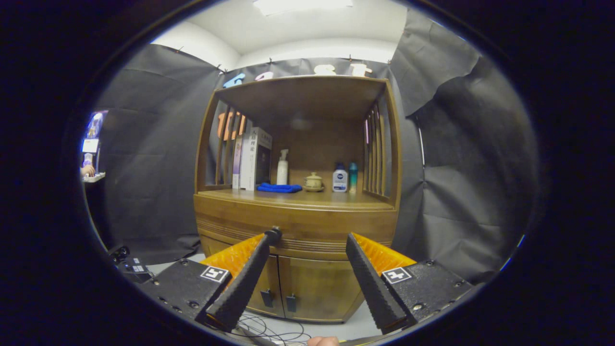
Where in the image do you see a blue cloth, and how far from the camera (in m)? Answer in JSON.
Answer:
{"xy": [278, 188], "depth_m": 0.542}

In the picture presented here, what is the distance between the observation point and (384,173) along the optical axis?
0.393 metres

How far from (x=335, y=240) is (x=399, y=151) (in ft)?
0.862

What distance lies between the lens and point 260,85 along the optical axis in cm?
37.5

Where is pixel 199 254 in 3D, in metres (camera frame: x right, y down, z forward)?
(-0.815, 0.659, 0.736)

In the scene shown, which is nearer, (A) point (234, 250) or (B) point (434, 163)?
(A) point (234, 250)

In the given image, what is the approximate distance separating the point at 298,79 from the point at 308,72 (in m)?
0.865

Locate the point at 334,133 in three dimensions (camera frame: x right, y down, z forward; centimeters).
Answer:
(10.2, -21.8, 66.7)

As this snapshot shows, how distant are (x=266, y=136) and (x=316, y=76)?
36.6 cm

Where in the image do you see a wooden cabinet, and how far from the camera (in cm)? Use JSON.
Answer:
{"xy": [298, 283], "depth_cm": 31.3}

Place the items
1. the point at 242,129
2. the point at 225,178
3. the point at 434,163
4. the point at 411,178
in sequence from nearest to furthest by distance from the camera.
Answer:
the point at 225,178 < the point at 242,129 < the point at 434,163 < the point at 411,178

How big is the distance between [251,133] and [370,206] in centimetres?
49.2

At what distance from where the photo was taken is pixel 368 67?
890 millimetres

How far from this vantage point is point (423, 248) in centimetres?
57.8

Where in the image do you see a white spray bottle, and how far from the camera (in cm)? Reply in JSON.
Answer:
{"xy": [282, 168], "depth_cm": 64.0}

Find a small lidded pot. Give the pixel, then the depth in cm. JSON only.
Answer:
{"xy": [313, 181], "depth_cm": 59.9}

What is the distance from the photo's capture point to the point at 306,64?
37.71 inches

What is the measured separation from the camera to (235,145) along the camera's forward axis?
547 mm

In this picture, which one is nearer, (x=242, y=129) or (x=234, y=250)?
(x=234, y=250)

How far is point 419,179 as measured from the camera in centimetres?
75.5

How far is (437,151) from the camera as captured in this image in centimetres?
63.2
